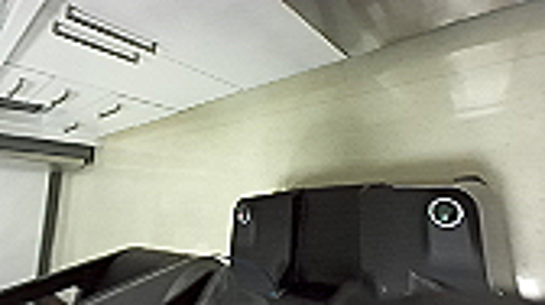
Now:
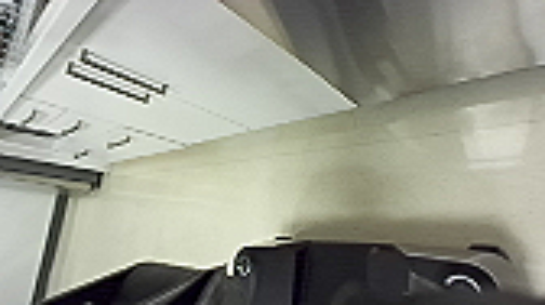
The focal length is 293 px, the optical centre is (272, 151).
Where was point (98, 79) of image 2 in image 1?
[89, 40]
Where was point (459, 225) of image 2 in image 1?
[444, 164]
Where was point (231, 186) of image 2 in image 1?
[226, 148]
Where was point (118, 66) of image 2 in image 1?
[107, 24]
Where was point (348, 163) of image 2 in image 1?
[339, 116]
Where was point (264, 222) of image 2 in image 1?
[260, 181]
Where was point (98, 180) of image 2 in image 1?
[92, 154]
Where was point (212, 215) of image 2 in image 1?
[209, 178]
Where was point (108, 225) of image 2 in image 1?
[106, 197]
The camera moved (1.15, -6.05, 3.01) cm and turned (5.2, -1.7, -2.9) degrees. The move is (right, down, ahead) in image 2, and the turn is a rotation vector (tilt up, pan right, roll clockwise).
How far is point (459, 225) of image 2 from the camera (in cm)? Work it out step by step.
Match in image 1: (444, 164)
Lens distortion: small
Corrected for the turn = (444, 164) rotated by (-5.2, 1.7, 2.9) degrees = (456, 200)
Disparity in y = 200 - 225 = -25 px
Pixels from centre = 200 - 151 = 49 px
Depth = (focal length × move down - pixels from centre × move ahead) / disparity = (293 × (-6.05) - 49 × 3.01) / (-25) = (-1772.65 - 147.49) / (-25) = -1920.14 / (-25) = 76.8 cm
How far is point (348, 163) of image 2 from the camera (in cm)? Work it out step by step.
Match in image 1: (339, 116)
Lens distortion: small
Corrected for the turn = (339, 116) rotated by (-5.2, 1.7, 2.9) degrees = (349, 146)
Disparity in y = 146 - 163 = -17 px
Pixels from centre = 146 - 151 = -5 px
Depth = (focal length × move down - pixels from centre × move ahead) / disparity = (293 × (-6.05) - (-5) × 3.01) / (-17) = (-1772.65 - (-15.05)) / (-17) = -1757.6 / (-17) = 103.4 cm
